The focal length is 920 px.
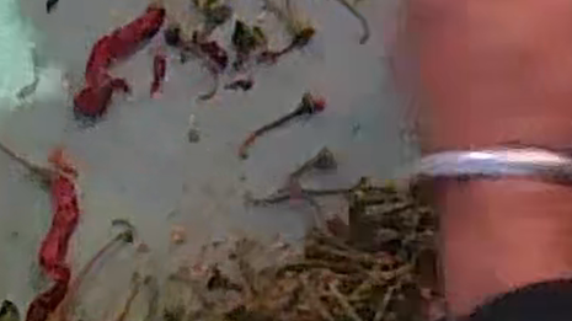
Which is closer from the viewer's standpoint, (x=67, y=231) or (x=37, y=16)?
(x=67, y=231)

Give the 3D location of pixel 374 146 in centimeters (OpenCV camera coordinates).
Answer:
(4.4, -0.7, 45.6)

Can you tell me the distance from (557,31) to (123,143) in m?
0.241

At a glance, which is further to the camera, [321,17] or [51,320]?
[321,17]

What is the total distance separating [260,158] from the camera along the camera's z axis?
454mm

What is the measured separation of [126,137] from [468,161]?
0.226 meters

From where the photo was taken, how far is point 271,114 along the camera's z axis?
0.463 meters

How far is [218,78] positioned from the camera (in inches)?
18.30

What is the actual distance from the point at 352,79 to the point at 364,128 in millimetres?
29

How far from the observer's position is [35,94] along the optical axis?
45.6 cm

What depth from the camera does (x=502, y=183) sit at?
0.264 metres

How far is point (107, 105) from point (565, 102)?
252 millimetres

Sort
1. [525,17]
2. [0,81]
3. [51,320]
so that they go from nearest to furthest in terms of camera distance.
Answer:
[525,17] < [51,320] < [0,81]

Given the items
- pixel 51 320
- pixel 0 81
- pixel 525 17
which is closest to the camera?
pixel 525 17

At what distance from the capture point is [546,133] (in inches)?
10.49

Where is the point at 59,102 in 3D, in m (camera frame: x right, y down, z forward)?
(-0.112, -0.029, 0.455)

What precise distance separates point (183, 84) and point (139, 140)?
0.121 feet

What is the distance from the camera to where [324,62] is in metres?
0.475

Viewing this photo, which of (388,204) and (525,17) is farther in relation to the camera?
(388,204)

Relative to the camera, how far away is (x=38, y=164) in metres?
0.440

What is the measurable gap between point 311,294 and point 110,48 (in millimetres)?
160

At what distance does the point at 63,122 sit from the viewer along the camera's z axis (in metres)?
0.450

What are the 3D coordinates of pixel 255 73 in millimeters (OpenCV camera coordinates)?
(-16, -44, 468)
